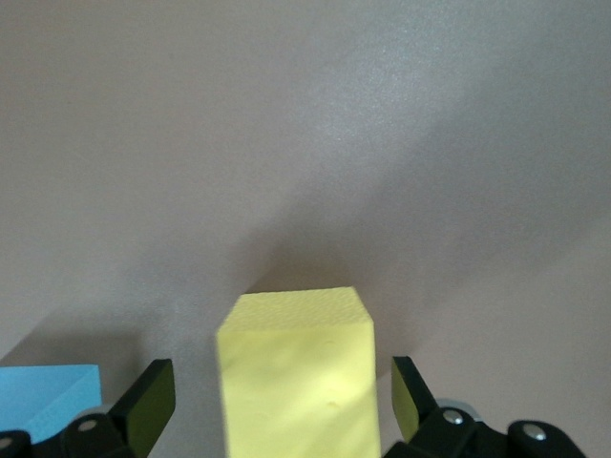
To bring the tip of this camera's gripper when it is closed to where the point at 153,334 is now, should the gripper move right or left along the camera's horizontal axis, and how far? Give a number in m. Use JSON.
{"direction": "left", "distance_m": 0.075}

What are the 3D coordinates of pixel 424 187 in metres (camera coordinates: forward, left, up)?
(0.198, -0.062, 0.023)

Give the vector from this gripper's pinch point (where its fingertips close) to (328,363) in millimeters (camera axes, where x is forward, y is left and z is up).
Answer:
(-21, -19, 8)

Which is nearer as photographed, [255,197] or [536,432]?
[536,432]

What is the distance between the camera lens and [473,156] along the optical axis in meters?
0.196

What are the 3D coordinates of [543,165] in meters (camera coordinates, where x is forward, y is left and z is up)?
(0.196, -0.126, 0.035)

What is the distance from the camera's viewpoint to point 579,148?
0.641ft

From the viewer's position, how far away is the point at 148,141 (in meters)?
0.196

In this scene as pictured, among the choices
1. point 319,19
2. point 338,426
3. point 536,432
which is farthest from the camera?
point 319,19

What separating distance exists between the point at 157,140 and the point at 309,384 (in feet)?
0.474

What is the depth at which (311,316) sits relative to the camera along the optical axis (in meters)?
0.157

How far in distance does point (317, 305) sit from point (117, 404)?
0.088 metres

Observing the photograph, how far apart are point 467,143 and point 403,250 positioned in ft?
0.217

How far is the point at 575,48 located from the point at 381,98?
0.104m

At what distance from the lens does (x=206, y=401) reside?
20.7 centimetres

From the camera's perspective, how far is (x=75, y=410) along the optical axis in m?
0.182

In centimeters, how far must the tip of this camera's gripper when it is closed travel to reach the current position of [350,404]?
3.5

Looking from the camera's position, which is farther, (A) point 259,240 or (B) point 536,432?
(A) point 259,240

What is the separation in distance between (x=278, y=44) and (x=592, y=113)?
17.0 cm

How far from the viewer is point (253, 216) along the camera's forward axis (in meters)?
0.199

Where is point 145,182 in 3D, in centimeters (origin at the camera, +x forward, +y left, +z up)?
(19.8, 8.7, 2.6)

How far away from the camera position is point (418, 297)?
20.2 cm

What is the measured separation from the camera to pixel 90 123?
0.195 meters

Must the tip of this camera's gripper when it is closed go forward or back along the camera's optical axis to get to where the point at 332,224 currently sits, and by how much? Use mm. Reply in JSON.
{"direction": "forward", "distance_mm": 36}

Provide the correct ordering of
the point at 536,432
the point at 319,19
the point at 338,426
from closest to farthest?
the point at 536,432 < the point at 338,426 < the point at 319,19

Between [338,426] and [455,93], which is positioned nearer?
[338,426]

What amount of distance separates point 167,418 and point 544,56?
0.247 meters
